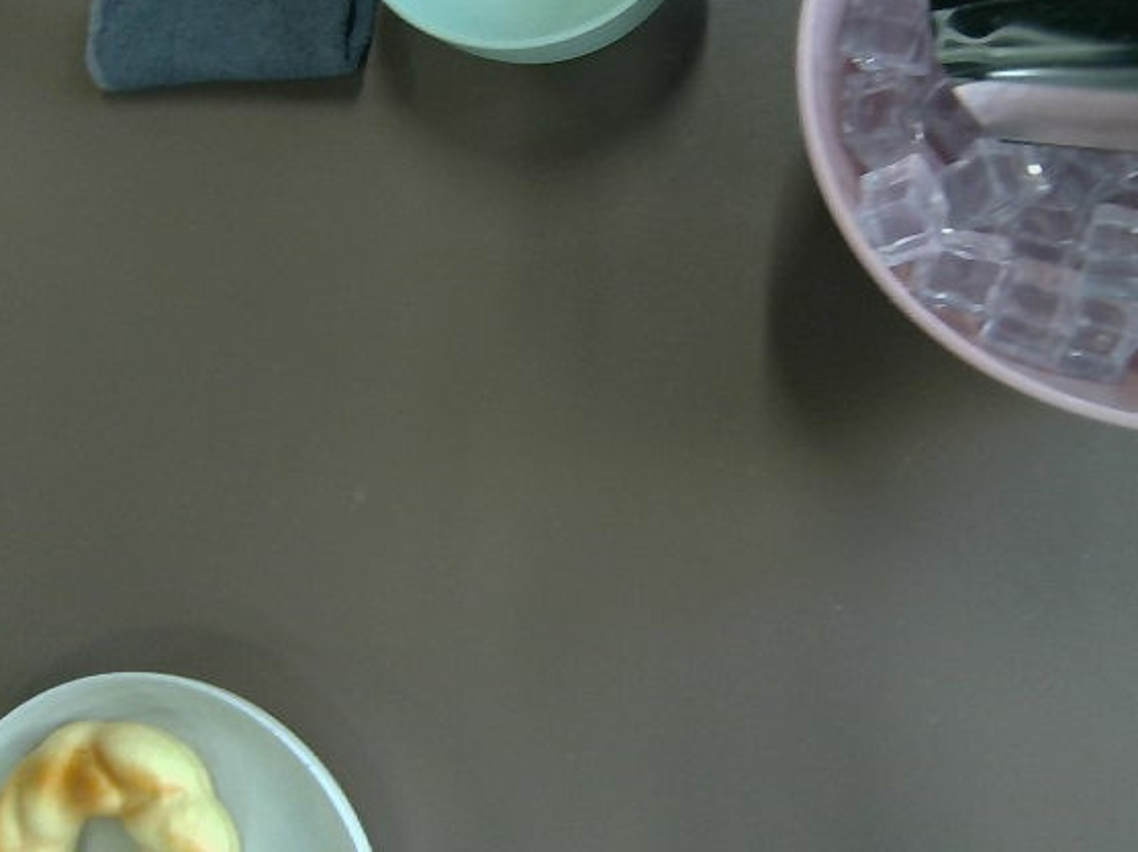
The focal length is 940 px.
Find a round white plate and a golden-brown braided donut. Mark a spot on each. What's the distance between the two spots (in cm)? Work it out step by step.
Round white plate: at (280, 795), depth: about 36.4 cm
Golden-brown braided donut: at (127, 771), depth: about 35.5 cm
Gap across the image: about 5.6 cm
Depth gap = 36.4 - 35.5 = 0.9 cm
Total distance = sqrt(gap across the image^2 + depth gap^2) = sqrt(5.6^2 + 0.9^2) = 5.7 cm
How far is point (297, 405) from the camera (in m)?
0.38
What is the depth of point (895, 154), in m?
0.28
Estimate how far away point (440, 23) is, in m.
0.34
